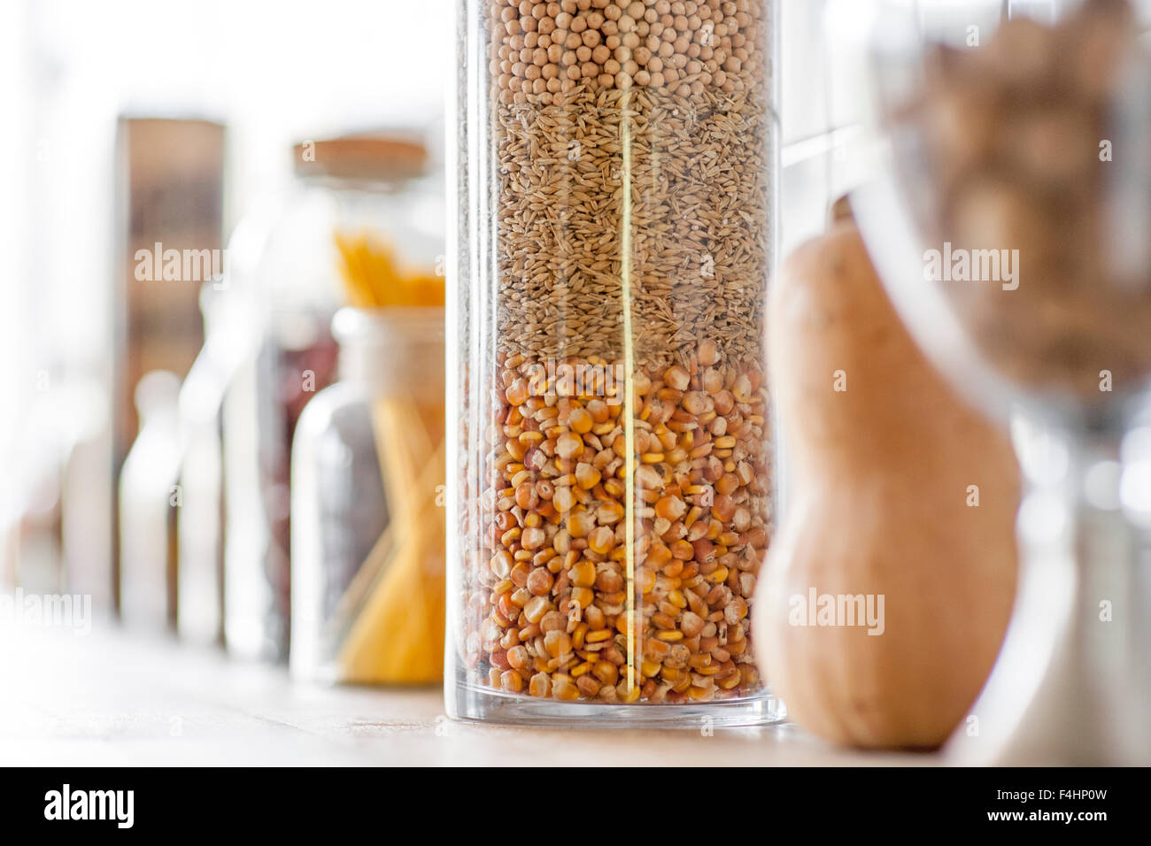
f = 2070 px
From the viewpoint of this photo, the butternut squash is 72.7 centimetres away.
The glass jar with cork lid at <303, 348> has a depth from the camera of 116.2 centimetres.
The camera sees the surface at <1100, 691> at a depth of 61.5 centimetres.
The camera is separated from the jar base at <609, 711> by 78.3 centimetres.
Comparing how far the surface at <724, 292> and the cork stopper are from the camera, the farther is the cork stopper.
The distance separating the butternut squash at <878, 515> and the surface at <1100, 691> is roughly 13.1 centimetres.
